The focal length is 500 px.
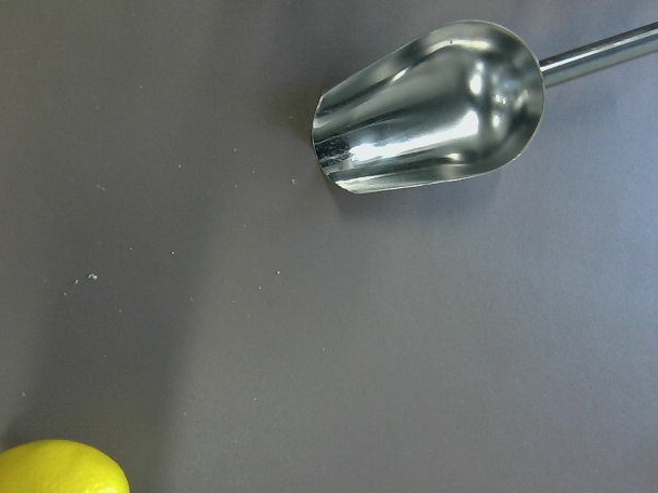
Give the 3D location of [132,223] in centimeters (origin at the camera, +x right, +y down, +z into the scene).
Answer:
(-12.8, -1.5, 32.7)

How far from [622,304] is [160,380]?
1.105 ft

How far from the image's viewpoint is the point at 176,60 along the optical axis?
329 millimetres

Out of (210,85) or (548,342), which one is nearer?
(210,85)

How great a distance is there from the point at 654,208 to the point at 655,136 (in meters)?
0.054

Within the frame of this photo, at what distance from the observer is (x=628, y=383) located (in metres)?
0.375

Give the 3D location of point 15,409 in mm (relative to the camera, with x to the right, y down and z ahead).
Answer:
(-199, 104, 320)

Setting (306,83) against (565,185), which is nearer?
(306,83)

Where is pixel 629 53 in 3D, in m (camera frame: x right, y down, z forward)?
(0.190, -0.122, 0.312)

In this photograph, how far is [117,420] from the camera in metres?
0.329

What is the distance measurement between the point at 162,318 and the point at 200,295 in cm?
2.8

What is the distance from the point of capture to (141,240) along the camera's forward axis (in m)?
0.328

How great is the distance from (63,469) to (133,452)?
55 millimetres

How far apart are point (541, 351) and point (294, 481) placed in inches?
7.82

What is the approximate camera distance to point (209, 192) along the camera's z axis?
0.333m

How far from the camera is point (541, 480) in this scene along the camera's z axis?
368 mm

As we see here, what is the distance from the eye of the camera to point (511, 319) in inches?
14.25

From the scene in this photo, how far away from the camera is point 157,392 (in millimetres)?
331

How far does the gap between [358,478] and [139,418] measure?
154mm

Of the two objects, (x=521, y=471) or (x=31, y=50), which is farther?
(x=521, y=471)

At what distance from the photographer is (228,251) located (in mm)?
335
